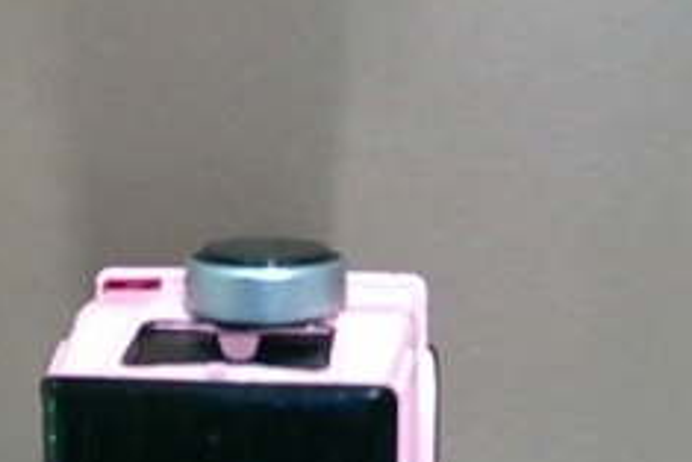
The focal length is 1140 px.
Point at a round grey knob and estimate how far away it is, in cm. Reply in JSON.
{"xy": [245, 278], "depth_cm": 14.3}
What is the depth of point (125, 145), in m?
0.236
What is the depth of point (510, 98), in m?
0.237
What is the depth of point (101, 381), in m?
0.130
